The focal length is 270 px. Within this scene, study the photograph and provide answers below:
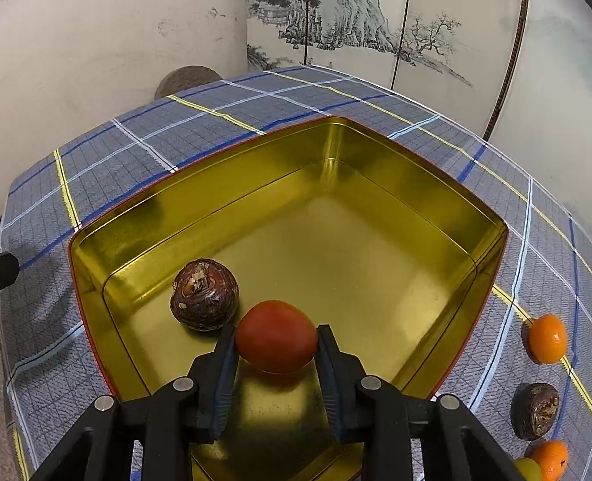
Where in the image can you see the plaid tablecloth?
(154,150)

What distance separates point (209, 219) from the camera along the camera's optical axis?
7.57 inches

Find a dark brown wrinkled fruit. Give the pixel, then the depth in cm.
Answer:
(204, 295), 12.8 cm

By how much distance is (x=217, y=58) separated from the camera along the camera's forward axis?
4.355 ft

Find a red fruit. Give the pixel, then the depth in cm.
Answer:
[277, 336], 9.8 cm

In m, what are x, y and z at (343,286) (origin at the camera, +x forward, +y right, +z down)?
(0.165, 0.030, 0.028)

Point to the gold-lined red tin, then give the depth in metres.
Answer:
(490,237), 0.163 metres

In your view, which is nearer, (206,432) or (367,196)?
(206,432)

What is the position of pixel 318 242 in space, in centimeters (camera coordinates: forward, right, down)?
(18.7, 1.6, 0.1)

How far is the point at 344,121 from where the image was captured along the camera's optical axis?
0.22 meters

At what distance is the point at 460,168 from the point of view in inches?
11.33

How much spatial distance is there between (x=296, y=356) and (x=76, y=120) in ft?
5.33

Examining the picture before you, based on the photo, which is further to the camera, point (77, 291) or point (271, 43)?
point (271, 43)

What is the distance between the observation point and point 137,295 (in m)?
0.15

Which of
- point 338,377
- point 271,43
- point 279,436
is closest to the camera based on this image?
point 338,377

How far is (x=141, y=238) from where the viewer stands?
0.520ft

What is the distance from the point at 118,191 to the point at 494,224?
0.32 meters

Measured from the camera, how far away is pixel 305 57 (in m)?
1.14

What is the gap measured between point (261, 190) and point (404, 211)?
0.395 ft

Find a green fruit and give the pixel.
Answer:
(527, 471)

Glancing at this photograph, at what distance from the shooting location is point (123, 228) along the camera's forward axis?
0.14 meters

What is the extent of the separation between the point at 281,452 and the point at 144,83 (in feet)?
5.44
